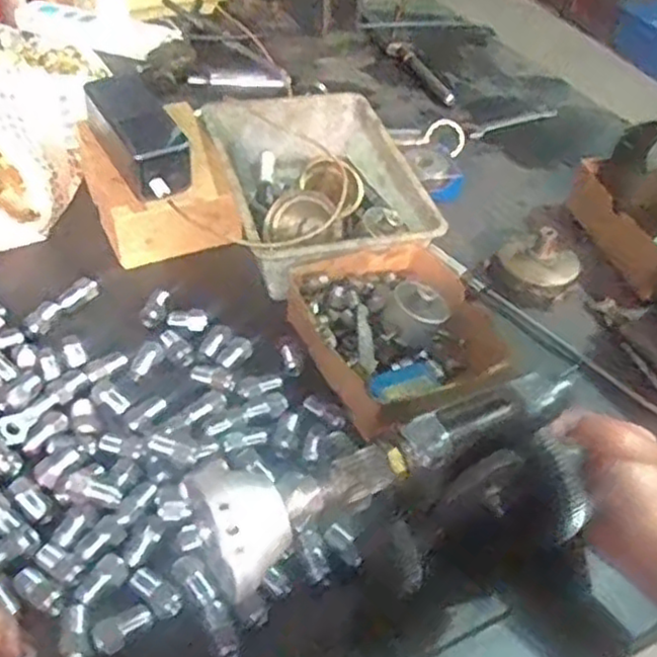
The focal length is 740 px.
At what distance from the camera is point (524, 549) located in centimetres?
49.2

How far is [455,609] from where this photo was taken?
0.465 m

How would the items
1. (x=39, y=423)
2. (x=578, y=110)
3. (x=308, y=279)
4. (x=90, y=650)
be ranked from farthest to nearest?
(x=578, y=110) → (x=308, y=279) → (x=39, y=423) → (x=90, y=650)

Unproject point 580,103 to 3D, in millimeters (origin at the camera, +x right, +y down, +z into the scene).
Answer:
(336, -300, 993)

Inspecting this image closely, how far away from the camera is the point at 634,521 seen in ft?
1.456

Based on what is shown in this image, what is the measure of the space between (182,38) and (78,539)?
0.704 metres

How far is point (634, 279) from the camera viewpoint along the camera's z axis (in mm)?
723

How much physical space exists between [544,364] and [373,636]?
1.027ft

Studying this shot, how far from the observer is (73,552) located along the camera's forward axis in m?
0.456

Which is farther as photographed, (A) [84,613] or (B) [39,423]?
(B) [39,423]

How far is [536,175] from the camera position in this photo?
85.9 centimetres

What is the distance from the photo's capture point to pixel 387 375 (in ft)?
1.935

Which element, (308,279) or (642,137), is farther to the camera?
(642,137)

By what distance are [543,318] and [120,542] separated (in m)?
0.417

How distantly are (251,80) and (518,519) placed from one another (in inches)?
25.61

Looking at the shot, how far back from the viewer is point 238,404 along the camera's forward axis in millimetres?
559

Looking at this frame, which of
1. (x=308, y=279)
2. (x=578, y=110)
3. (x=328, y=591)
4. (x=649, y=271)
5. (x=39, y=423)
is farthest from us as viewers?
(x=578, y=110)

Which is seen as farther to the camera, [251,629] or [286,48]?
[286,48]

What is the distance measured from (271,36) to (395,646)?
845mm

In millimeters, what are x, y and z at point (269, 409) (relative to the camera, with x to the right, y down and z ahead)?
(-44, 61, 553)

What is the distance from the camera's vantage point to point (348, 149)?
2.654 ft

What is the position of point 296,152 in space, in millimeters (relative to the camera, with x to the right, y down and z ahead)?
(-35, -189, 795)

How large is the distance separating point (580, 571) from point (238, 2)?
86.6 centimetres
